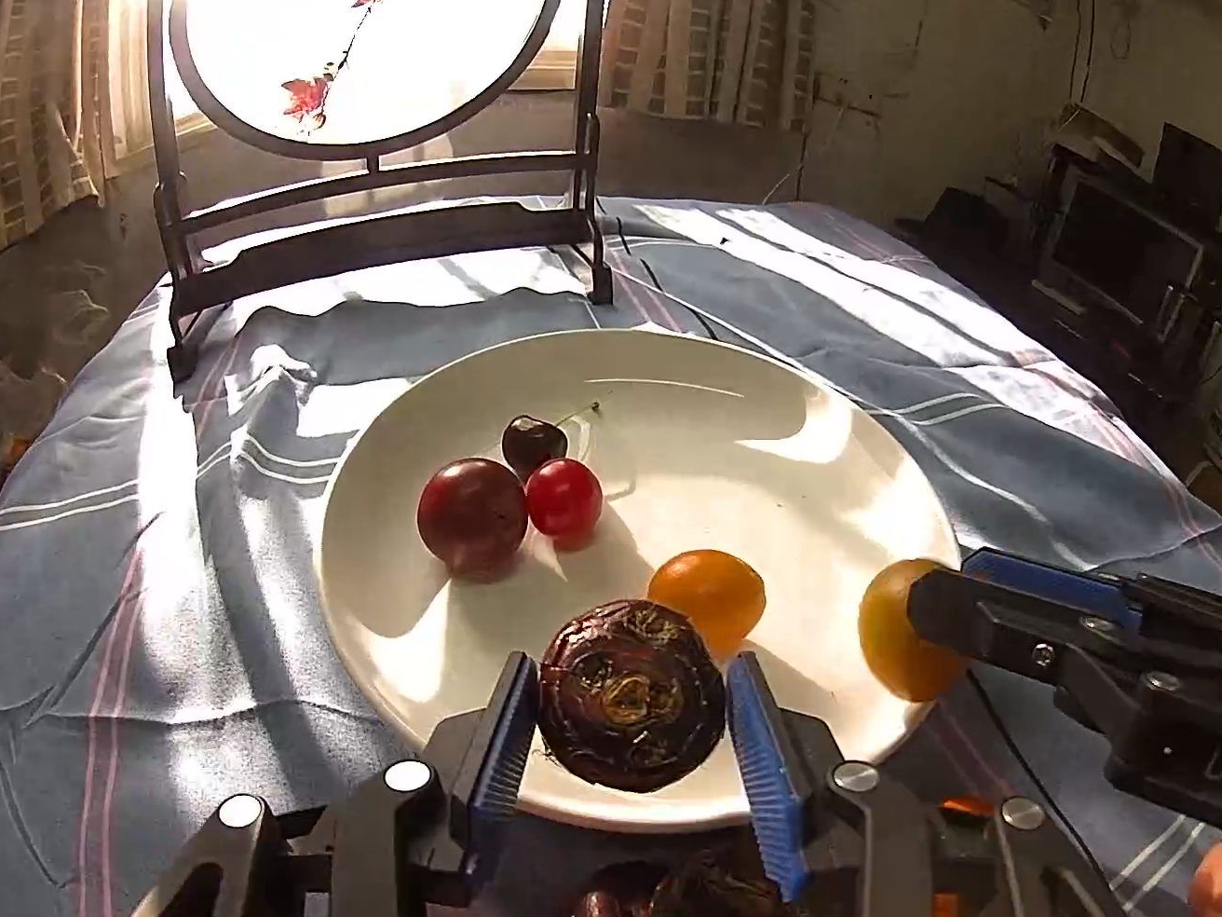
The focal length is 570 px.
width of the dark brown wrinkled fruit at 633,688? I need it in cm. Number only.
3.7

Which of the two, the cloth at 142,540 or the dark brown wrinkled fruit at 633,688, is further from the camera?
cloth

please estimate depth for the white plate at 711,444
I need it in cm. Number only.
28.6

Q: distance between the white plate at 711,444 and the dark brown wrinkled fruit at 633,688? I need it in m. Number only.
0.196

